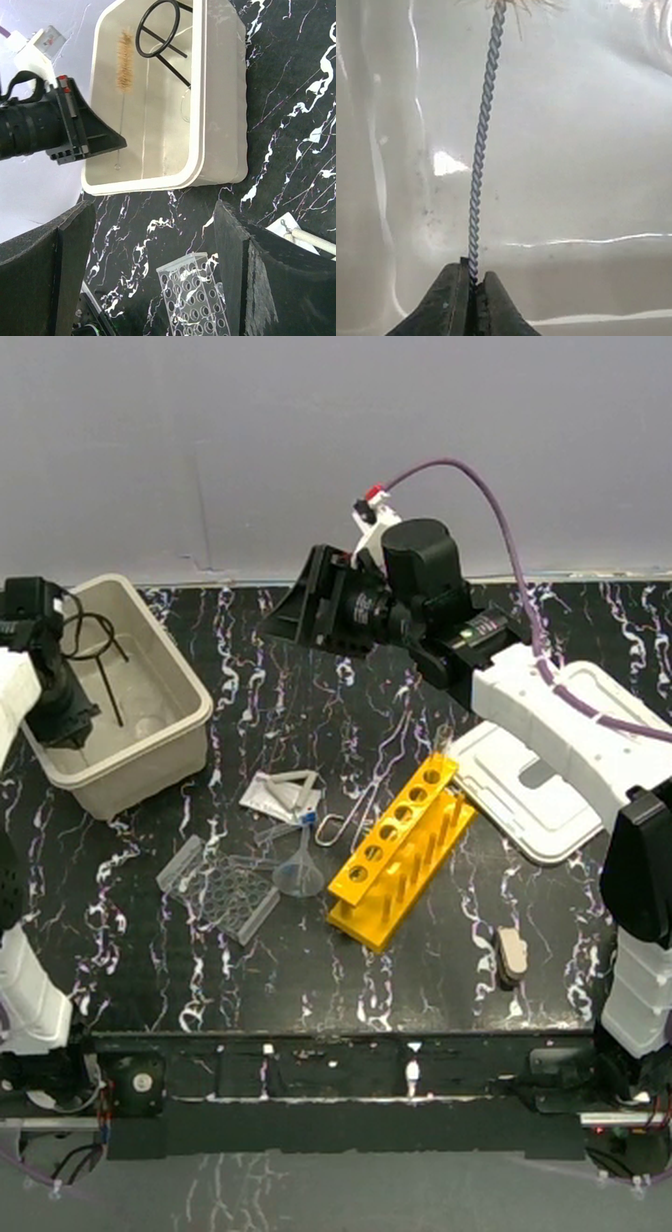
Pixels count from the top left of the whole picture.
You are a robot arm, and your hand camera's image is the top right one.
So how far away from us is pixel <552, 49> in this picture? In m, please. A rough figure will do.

0.23 metres

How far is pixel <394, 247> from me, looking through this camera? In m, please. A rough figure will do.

0.25 metres

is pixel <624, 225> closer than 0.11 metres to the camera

nope

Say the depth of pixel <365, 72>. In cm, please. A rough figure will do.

22 centimetres

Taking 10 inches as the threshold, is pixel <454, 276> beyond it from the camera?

nope

